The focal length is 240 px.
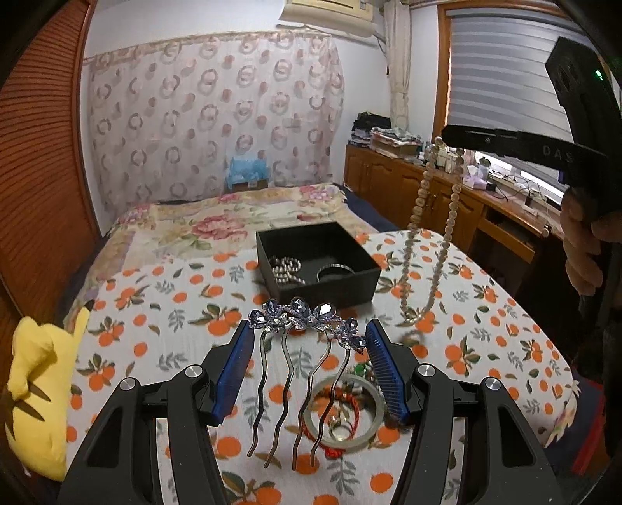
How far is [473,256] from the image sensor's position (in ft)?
4.188

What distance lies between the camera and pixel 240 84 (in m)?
1.511

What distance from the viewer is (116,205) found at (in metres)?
1.571

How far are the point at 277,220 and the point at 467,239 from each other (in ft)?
3.648

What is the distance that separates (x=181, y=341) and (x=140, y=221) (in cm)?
115.1

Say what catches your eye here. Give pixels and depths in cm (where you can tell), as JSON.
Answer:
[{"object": "orange-print cloth", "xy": [163, 310], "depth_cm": 27.0}, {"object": "black box", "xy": [317, 264], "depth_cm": 37.2}, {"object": "wooden dresser", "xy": [441, 202], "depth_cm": 135.1}, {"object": "bead necklace", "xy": [431, 241]}, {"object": "jeweled hair comb", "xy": [300, 314], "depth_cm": 12.2}]

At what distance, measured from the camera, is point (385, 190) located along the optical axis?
184.0 cm

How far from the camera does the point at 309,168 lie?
2.128 m

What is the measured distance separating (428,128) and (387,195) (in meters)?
0.762

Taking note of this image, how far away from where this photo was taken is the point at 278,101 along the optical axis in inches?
67.54

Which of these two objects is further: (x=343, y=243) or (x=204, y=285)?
(x=343, y=243)

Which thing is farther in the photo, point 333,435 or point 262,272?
point 262,272

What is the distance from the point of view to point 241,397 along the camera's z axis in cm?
19.6

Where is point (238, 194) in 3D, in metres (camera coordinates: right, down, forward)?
(-0.439, -0.427, 1.365)

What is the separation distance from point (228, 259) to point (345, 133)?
2.217 m

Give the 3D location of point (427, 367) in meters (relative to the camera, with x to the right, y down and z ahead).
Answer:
(0.043, 0.038, 0.074)

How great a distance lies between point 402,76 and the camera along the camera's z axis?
1556mm

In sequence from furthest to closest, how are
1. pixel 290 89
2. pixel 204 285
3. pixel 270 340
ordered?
1. pixel 290 89
2. pixel 204 285
3. pixel 270 340
